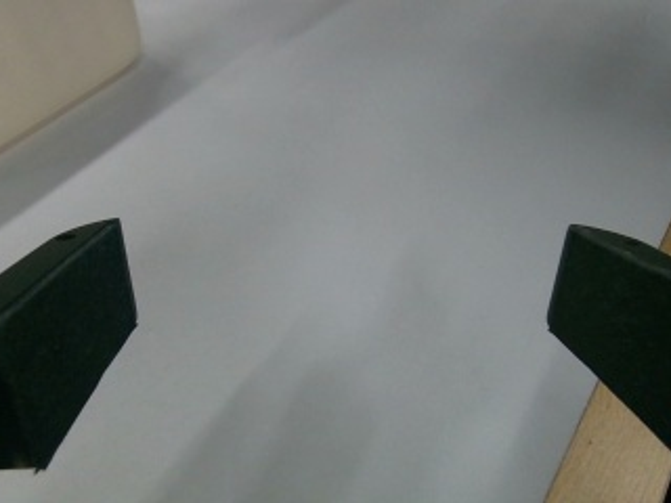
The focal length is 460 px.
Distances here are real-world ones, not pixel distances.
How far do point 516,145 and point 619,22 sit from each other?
0.138 m

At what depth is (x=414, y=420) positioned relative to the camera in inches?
5.41

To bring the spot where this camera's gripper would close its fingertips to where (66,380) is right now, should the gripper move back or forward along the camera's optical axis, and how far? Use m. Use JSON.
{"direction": "back", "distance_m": 0.041}

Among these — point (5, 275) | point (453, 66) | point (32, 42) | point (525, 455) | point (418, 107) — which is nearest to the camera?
point (5, 275)

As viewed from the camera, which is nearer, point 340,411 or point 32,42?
point 340,411

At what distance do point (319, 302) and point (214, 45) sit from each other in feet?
0.555

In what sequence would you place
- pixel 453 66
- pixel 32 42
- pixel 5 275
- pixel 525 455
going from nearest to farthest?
pixel 5 275 → pixel 525 455 → pixel 32 42 → pixel 453 66

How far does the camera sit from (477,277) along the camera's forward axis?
168 mm

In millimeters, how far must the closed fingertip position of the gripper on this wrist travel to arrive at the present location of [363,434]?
57

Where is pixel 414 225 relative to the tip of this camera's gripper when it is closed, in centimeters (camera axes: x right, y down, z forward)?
(2.7, -1.2, 6.8)

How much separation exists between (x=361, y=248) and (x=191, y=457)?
0.091 m

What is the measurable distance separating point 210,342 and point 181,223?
2.09 inches

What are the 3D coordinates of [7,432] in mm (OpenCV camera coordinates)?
(-47, 26, 62)

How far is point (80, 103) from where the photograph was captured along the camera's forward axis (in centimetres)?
21.3

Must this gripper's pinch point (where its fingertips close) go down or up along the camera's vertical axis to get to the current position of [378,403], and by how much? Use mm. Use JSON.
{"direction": "down", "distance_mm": 44}

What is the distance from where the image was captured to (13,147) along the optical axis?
19.4 centimetres

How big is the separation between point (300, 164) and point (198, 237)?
55 mm

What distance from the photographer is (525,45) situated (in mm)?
257

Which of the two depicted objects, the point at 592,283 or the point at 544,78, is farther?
the point at 544,78

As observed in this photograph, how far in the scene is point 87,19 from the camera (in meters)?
0.191

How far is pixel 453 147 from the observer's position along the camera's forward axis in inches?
8.14

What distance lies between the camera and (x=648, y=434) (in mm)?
138

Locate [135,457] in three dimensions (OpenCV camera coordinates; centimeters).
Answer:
(-5.7, 5.9, 12.7)

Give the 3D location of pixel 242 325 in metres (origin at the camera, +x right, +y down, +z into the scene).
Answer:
(-0.032, 0.025, 0.152)

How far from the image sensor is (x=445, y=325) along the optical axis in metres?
0.156

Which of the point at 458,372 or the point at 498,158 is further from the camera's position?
the point at 498,158

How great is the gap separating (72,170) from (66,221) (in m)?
0.028
